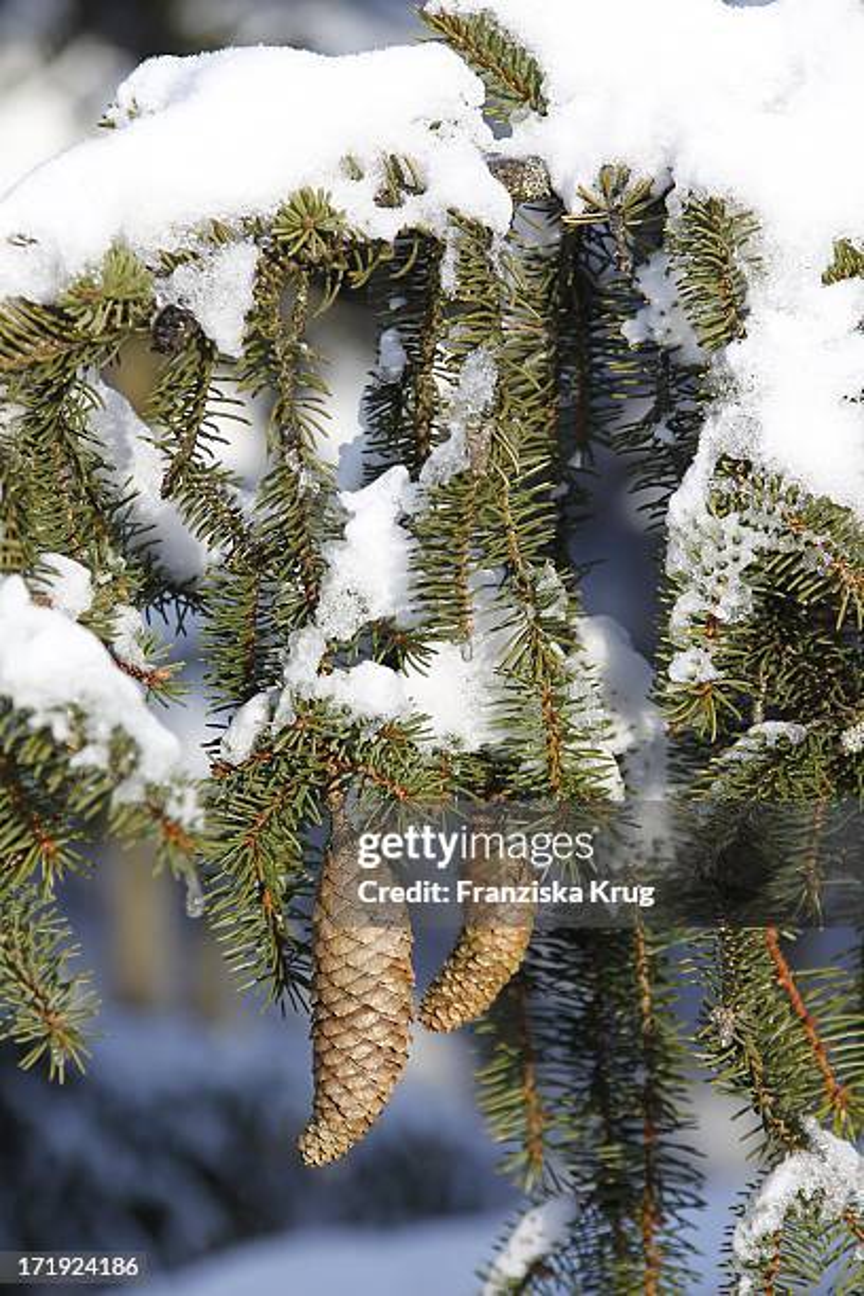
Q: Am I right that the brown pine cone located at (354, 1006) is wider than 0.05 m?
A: no
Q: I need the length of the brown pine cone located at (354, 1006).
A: Best guess, 0.12 m.
